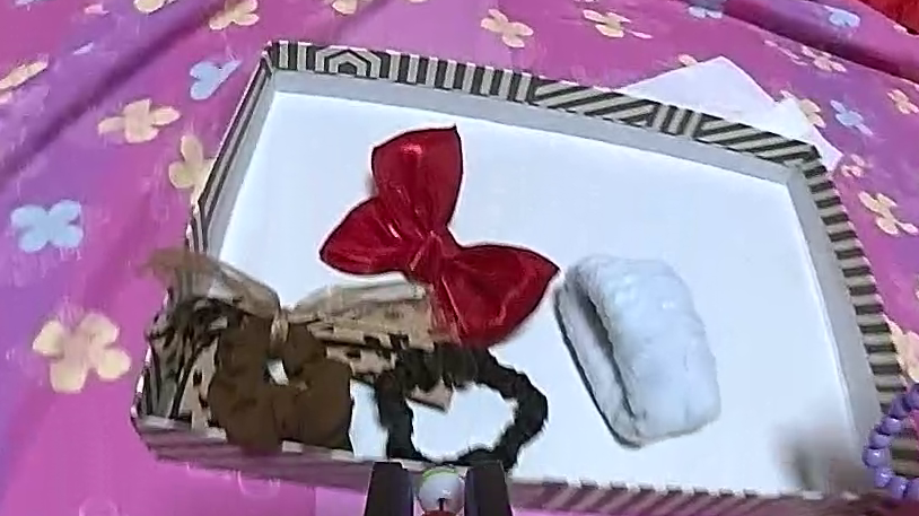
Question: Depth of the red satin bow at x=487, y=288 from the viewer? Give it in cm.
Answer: I'd say 29.4 cm.

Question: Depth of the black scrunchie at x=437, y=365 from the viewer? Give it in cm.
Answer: I'd say 27.2 cm.

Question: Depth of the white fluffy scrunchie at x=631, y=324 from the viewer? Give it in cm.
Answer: I'd say 27.4 cm.

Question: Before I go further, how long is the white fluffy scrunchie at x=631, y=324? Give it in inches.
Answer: It's about 3.2 in long.

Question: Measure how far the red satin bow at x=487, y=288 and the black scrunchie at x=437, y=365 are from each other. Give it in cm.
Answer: About 4.3 cm.

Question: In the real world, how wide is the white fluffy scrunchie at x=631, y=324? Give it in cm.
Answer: I'd put it at 5.7 cm.

